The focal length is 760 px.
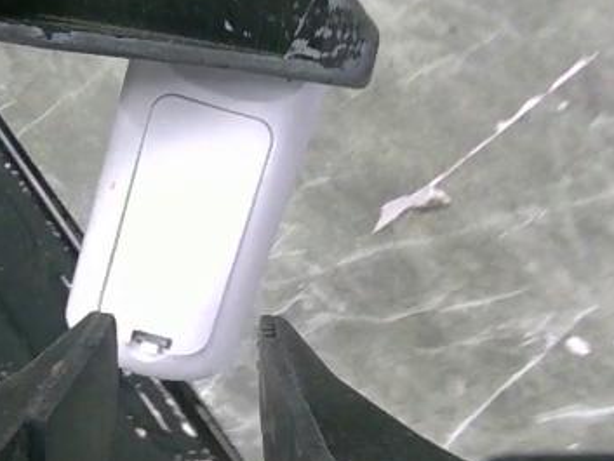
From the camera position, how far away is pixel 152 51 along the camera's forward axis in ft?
0.470

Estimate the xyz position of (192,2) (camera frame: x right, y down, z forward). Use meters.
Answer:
(-0.023, -0.044, 0.145)

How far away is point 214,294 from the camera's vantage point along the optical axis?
175 millimetres

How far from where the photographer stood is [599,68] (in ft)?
1.059

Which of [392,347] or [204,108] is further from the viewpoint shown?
[392,347]

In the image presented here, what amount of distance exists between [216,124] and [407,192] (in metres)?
0.171

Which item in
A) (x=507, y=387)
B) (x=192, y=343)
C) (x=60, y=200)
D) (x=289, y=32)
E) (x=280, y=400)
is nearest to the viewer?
(x=280, y=400)

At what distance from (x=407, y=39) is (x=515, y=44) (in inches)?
1.74

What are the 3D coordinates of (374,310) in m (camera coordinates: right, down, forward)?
(0.027, 0.033, 0.317)

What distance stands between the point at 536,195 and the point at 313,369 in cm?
22.9

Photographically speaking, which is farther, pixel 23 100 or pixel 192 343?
pixel 23 100

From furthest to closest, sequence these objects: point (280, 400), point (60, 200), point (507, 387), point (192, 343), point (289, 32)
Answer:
point (60, 200) → point (507, 387) → point (192, 343) → point (289, 32) → point (280, 400)

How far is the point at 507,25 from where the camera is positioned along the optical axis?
330mm

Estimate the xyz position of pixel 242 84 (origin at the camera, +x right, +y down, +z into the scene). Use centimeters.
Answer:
(-1.4, -3.1, 16.2)

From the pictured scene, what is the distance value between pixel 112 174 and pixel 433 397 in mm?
186

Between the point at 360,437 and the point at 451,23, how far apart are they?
27.9 cm

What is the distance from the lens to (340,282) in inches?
12.64

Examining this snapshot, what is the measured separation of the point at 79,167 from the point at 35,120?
34 millimetres

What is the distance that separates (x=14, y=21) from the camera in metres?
0.131

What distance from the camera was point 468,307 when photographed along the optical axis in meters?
0.314

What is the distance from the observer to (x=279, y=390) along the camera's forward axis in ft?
0.338

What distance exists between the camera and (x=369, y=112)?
331mm
